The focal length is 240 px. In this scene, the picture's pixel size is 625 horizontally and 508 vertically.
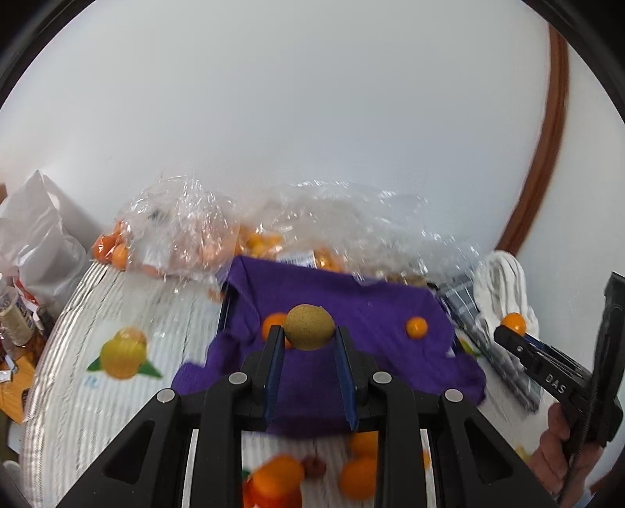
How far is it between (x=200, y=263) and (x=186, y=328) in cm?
8.3

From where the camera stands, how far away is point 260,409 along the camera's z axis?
6.8cm

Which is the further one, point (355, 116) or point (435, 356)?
point (355, 116)

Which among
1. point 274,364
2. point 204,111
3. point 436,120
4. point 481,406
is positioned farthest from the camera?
point 436,120

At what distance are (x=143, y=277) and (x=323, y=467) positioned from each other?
0.301 meters

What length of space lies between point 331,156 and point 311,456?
401mm

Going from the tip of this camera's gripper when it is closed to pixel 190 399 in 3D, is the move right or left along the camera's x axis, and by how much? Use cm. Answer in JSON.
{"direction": "left", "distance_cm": 4.1}

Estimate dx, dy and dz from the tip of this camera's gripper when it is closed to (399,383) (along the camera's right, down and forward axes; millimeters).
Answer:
(31, 4, -58)

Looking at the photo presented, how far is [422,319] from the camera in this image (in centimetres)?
32.0

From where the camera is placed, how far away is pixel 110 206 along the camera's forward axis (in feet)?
1.055

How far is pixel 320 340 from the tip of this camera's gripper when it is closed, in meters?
0.017

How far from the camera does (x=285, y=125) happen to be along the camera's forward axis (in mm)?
320

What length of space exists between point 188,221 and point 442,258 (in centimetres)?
40.6

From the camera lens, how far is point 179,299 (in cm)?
26.4

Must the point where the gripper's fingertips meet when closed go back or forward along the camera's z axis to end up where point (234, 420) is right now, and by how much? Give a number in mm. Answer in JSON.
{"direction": "back", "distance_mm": 72}

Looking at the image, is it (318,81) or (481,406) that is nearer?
(481,406)

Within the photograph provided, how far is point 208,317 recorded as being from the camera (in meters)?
0.260

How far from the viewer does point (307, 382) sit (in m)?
0.226

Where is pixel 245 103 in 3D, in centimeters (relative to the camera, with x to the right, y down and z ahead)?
(-9.5, -25.2, 28.7)

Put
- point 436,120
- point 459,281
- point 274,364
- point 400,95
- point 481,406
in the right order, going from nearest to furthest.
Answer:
point 274,364 → point 481,406 → point 400,95 → point 436,120 → point 459,281

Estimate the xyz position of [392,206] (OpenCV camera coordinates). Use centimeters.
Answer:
(13.7, -10.7, 36.7)

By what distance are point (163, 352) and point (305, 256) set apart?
0.764 feet

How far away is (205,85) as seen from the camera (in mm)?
254

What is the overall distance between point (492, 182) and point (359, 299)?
47.6cm

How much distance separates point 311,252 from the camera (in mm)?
360

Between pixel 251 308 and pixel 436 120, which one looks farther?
pixel 436 120

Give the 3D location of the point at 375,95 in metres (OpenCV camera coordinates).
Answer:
(0.111, -0.290, 0.308)
